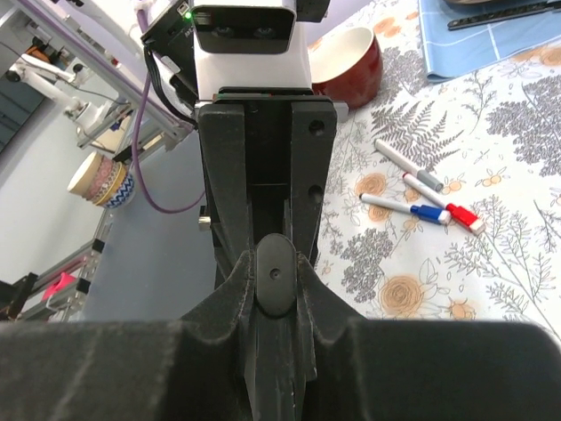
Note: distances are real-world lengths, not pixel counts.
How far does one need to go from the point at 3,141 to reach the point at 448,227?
298.6cm

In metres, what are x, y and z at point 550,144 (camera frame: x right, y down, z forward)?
(0.253, -0.062, 0.323)

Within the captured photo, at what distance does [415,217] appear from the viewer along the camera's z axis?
1.199 ft

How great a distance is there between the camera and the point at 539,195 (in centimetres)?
30.4

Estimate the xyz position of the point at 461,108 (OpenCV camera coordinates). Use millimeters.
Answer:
(214, -121, 409)

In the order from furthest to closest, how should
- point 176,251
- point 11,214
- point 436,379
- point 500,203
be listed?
point 11,214 > point 176,251 > point 500,203 > point 436,379

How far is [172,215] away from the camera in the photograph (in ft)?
2.295

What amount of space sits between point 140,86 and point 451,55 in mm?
683

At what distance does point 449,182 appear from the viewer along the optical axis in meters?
0.365

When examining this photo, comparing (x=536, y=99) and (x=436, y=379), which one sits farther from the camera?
(x=536, y=99)

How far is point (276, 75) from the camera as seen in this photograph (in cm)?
18.1

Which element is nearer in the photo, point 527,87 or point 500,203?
point 500,203

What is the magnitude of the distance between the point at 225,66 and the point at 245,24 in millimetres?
30

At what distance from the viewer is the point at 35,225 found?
223.5 cm

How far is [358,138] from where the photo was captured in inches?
19.30

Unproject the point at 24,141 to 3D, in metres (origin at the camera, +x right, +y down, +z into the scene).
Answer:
(-1.782, -0.476, 2.417)

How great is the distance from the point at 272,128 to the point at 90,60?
30.34 inches

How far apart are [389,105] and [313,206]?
1.203 ft

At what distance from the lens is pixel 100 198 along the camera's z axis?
82.1 centimetres

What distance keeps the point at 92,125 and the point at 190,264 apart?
112.5 centimetres

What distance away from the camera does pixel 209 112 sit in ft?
0.536

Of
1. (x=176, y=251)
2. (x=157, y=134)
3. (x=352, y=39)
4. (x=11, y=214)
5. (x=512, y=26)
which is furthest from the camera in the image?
(x=11, y=214)

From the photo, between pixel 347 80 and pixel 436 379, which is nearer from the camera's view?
pixel 436 379
